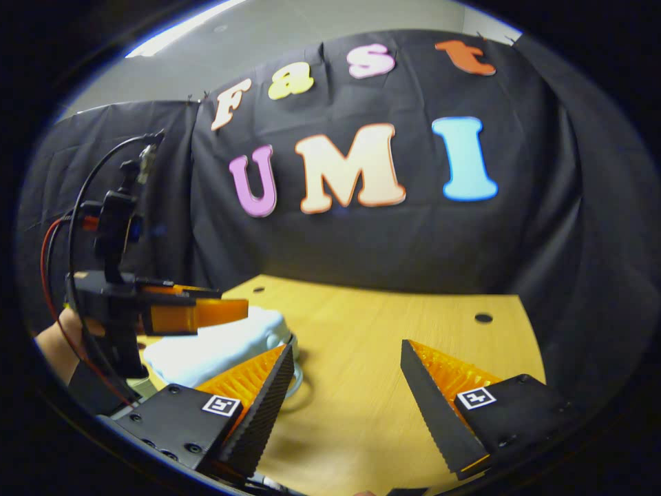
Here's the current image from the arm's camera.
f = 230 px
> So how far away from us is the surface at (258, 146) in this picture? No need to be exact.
Somewhere near 84 centimeters.
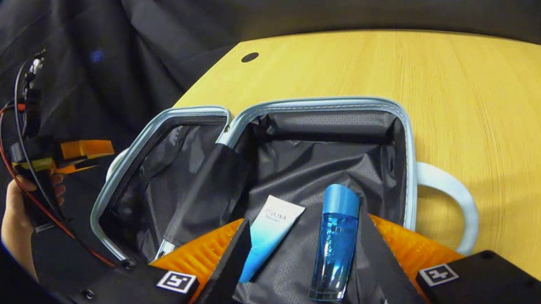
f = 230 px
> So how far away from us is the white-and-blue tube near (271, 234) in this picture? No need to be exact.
Somewhere near 27 centimeters.
